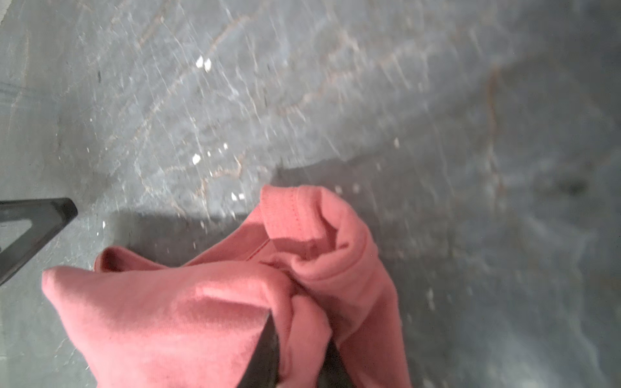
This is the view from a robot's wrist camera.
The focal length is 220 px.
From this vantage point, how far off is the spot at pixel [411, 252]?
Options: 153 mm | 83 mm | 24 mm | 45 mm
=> 83 mm
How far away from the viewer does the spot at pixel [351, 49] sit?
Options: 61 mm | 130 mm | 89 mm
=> 89 mm
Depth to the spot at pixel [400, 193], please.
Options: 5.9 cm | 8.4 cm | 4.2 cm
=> 8.4 cm
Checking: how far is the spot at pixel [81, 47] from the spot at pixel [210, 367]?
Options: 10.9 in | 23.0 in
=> 10.9 in
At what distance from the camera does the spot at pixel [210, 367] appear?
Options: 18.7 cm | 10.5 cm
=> 10.5 cm
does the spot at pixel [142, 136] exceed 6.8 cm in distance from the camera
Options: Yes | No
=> Yes
